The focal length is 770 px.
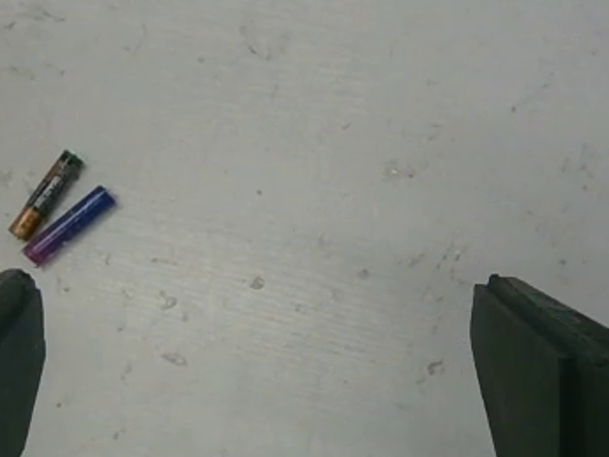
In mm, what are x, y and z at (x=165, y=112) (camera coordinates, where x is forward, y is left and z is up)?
(337, 62, 52)

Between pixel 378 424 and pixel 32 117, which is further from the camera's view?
pixel 32 117

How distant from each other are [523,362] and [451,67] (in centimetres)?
23.1

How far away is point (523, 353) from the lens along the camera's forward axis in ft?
0.40

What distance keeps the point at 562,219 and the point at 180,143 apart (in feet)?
0.53

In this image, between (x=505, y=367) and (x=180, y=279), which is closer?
(x=505, y=367)

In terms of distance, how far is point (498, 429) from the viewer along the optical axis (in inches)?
5.42

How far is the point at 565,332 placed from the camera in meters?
0.11

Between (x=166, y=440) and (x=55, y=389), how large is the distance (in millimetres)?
51

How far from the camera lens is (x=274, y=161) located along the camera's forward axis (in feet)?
1.07

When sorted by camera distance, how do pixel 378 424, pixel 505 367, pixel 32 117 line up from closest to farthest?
pixel 505 367 → pixel 378 424 → pixel 32 117

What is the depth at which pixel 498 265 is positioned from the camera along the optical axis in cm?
31.1

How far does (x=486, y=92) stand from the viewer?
0.33 metres

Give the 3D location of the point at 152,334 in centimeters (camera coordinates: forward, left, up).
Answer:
(31.3, 6.2, -4.3)

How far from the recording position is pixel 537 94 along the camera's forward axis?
1.076ft

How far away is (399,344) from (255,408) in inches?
2.43

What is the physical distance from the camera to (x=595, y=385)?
0.318 ft

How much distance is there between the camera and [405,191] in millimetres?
321

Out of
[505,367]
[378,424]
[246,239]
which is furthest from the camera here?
[246,239]

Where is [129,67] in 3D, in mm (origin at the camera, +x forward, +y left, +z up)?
(343, 80, 73)

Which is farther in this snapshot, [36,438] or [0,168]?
[0,168]

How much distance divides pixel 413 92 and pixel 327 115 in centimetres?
3.9

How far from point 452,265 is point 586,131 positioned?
0.08 metres
